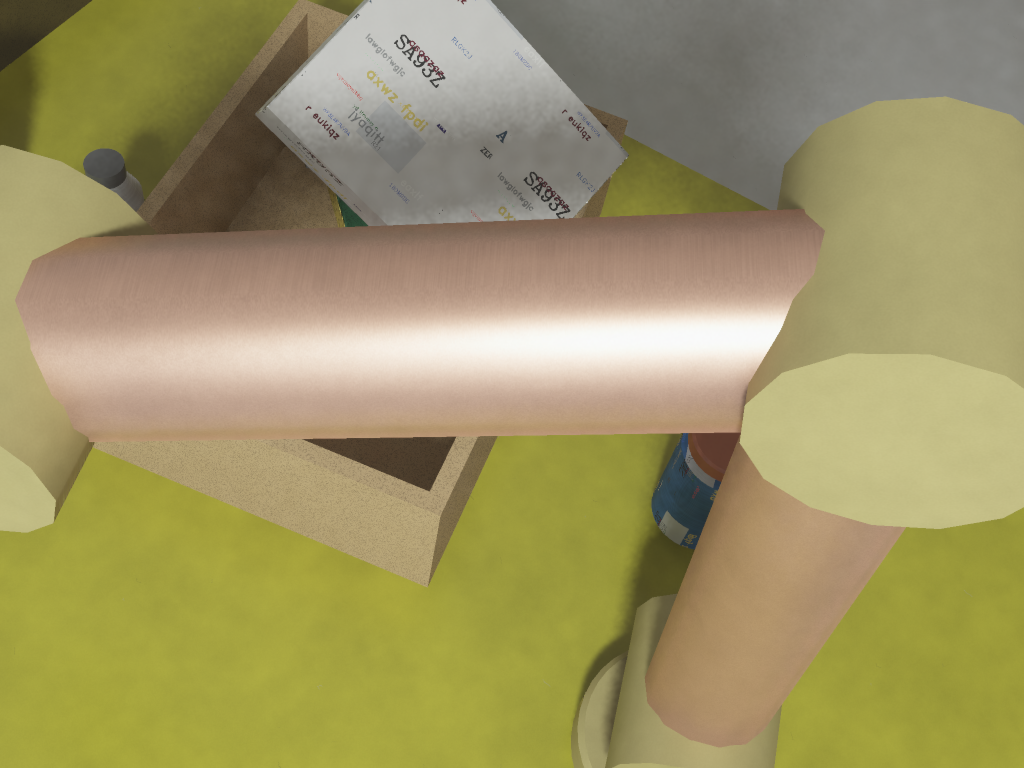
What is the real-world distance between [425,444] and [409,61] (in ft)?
0.957

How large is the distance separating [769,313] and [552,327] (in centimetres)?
7.0

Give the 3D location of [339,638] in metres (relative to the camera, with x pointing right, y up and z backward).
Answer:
(-0.123, -0.181, -0.860)

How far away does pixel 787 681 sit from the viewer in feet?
2.042

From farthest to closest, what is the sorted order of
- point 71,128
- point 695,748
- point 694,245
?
1. point 71,128
2. point 695,748
3. point 694,245

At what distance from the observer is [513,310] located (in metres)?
0.401

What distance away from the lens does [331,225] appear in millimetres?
1053

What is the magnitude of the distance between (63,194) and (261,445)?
14.61 inches

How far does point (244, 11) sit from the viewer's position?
1185 mm

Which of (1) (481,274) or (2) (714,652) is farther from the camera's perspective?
(2) (714,652)

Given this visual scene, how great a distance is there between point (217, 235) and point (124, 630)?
49.2 centimetres

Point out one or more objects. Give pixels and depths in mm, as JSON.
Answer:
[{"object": "box", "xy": [441, 119], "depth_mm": 866}]

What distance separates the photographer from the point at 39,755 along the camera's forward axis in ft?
2.599

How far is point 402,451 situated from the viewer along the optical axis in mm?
944

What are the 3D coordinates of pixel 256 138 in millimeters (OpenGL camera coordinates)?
(-216, 208, -1022)

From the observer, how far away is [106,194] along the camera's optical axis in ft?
1.511

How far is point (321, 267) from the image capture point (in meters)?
0.416

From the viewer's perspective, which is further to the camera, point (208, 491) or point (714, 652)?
point (208, 491)
